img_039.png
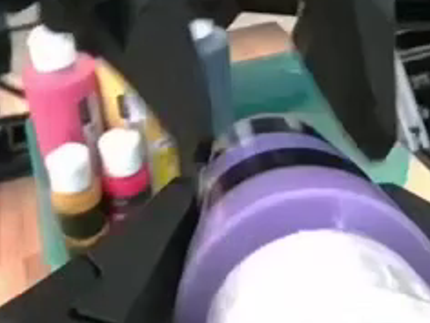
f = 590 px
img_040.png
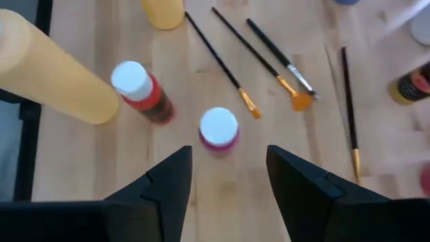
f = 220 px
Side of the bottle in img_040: left.
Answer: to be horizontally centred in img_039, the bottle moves right.
